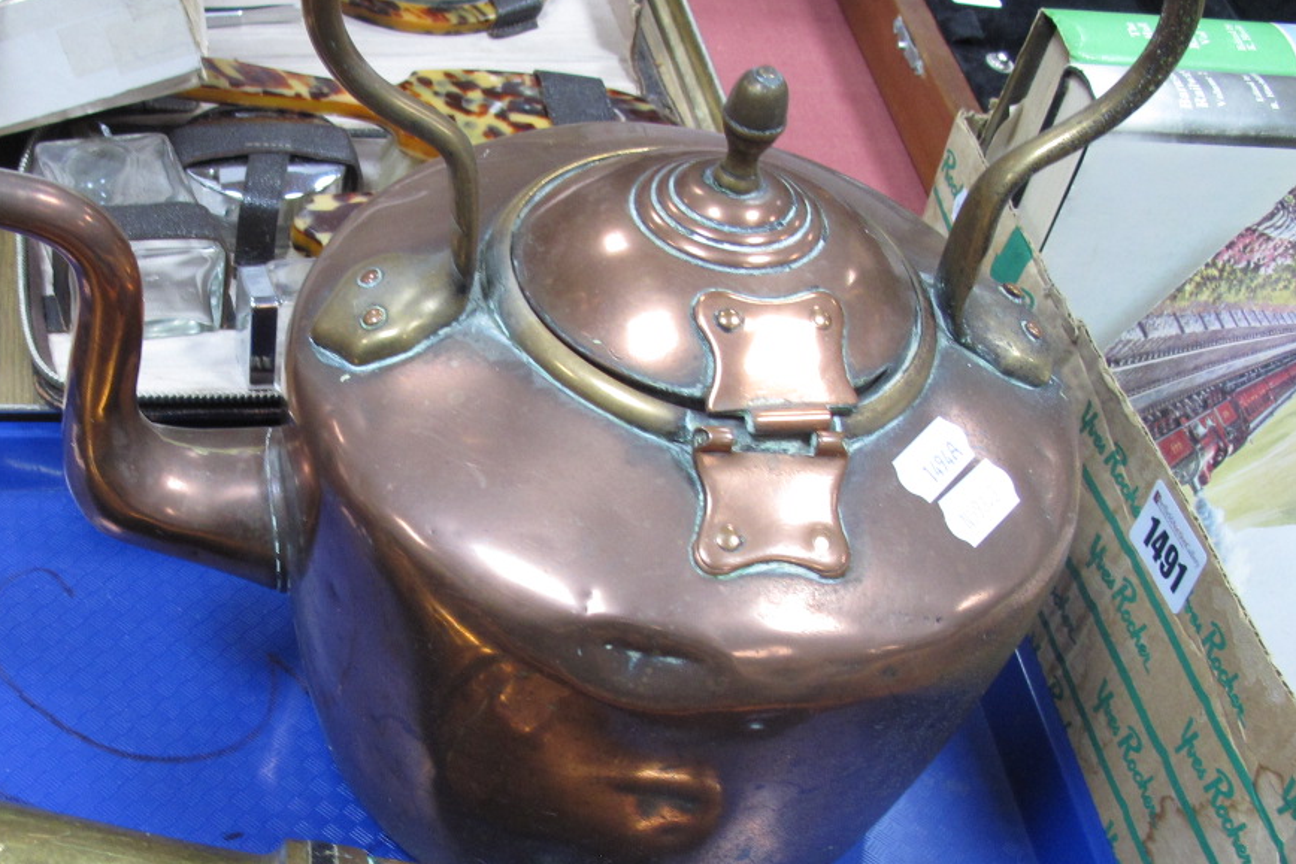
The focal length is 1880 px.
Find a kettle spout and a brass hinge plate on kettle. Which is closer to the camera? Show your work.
Kettle spout: at (105, 406), depth ≈ 46.6 cm
Brass hinge plate on kettle: at (772, 433), depth ≈ 39.8 cm
Compare the depths: 39.8 < 46.6
Answer: brass hinge plate on kettle
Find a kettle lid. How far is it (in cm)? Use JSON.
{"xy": [717, 273], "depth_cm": 40.6}
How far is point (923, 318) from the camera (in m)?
0.429
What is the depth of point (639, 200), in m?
0.417
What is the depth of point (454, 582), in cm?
39.8
